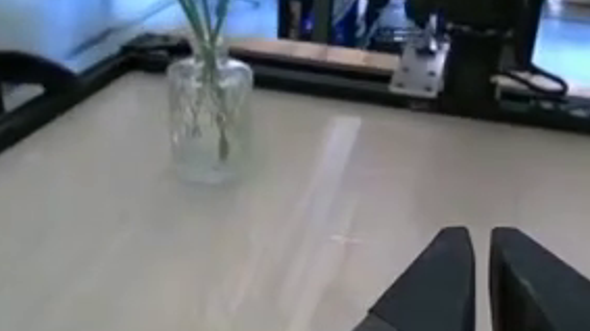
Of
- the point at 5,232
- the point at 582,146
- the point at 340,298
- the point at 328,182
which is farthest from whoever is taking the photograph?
the point at 582,146

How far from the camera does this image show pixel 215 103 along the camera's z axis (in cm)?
52.5

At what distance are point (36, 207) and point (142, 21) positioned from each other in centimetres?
330.4

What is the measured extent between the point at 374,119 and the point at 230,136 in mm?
190

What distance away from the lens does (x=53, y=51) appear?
319.4 centimetres

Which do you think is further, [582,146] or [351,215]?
[582,146]

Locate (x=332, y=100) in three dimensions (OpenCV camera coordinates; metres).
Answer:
(0.042, -0.068, 0.717)

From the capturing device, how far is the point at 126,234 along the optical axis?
0.48m

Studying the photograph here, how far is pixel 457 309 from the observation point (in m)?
0.07

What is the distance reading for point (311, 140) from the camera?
62.9 cm

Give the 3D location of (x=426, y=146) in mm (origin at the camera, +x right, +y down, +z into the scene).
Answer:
(124, -18, 626)

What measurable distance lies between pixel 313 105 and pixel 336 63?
103 millimetres

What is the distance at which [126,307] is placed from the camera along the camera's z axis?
1.365 ft

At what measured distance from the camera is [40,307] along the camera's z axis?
0.42 meters

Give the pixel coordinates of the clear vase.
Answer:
(207, 117)

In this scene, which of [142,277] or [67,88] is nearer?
[142,277]

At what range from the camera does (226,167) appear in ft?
1.80

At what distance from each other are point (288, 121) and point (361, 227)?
0.649ft
